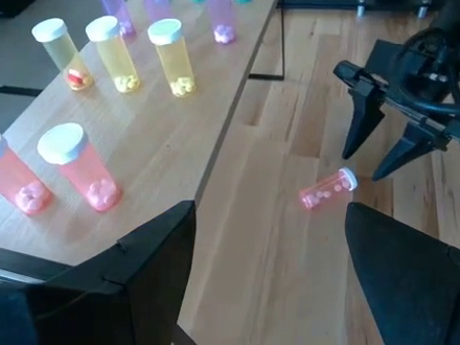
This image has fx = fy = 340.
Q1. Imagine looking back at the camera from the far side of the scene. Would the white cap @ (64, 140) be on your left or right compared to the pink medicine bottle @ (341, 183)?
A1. Right

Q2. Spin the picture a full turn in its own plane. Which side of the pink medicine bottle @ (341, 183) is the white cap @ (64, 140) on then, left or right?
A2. Left

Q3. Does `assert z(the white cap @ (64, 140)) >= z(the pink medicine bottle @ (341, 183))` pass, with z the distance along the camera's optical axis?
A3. No

